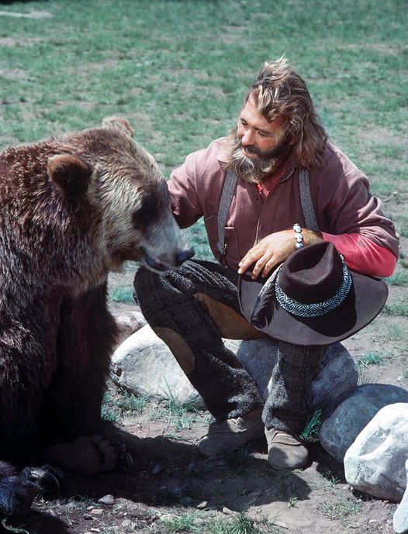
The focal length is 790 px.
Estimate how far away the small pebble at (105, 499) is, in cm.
364.6
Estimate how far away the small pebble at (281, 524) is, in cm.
348.2
